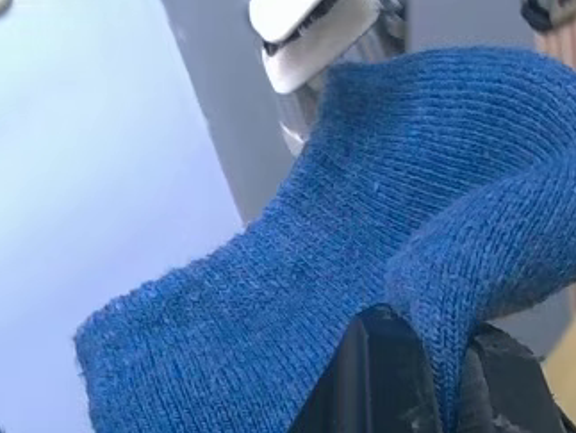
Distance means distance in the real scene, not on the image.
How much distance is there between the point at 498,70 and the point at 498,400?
59 mm

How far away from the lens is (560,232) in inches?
3.47

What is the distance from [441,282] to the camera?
87 millimetres

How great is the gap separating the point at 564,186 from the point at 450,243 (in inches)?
0.67

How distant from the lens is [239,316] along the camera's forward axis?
11.8cm

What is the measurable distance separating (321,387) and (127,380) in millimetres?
44

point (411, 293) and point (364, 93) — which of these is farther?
point (364, 93)

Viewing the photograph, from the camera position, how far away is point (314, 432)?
0.071 meters

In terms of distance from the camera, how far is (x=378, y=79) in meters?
0.124

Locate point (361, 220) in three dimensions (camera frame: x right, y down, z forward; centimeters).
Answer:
(1.2, 0.1, 12.0)

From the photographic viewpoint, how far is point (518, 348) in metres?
0.081

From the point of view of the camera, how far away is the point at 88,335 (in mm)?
122

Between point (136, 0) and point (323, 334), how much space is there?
2.920 feet

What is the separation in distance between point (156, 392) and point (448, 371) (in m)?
0.050

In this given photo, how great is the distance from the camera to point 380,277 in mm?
113

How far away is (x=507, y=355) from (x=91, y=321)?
75 mm

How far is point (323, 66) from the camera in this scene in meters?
0.122

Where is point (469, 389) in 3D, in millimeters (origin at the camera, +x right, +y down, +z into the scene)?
(20, 19, 75)

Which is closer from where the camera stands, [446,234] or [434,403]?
[434,403]

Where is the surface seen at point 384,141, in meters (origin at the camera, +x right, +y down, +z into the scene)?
(0.016, -0.013, 0.120)

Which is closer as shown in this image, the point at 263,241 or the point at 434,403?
the point at 434,403
